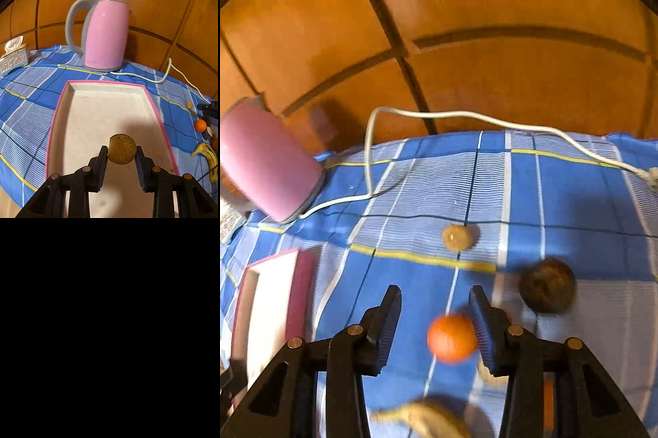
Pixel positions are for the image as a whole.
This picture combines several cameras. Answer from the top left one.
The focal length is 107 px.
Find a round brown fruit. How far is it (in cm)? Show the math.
Location: (122, 148)
Opposite edges: (119, 164), (125, 134)
Apparent span = √((125 - 119)² + (164 - 134)²) = 31 px
Actual span ≈ 3.1 cm
Distance = focal length × actual span / apparent span = 107 × 3.1 / 31 = 10.7 cm
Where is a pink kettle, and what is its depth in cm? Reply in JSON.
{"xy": [104, 34], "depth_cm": 20.9}
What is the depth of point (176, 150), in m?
0.191
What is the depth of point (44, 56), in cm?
33.5
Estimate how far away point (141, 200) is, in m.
0.126
